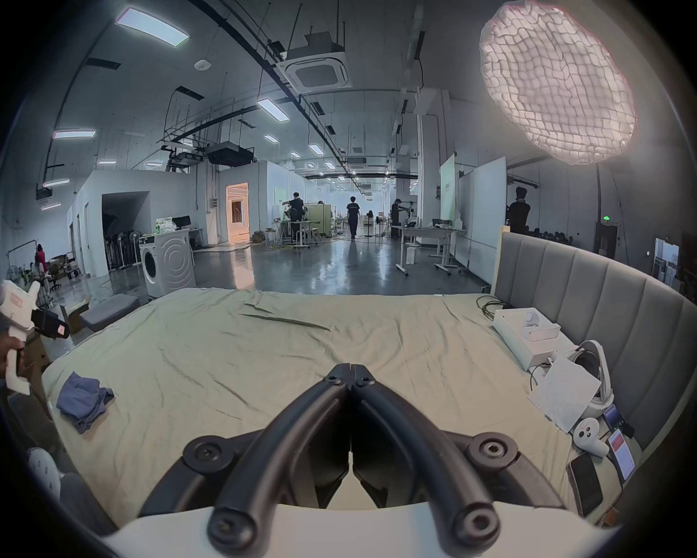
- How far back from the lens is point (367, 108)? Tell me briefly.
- 5.26 m.
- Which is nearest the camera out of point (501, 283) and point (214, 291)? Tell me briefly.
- Point (501, 283).
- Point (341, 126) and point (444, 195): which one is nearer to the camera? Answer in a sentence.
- Point (444, 195) is in front.
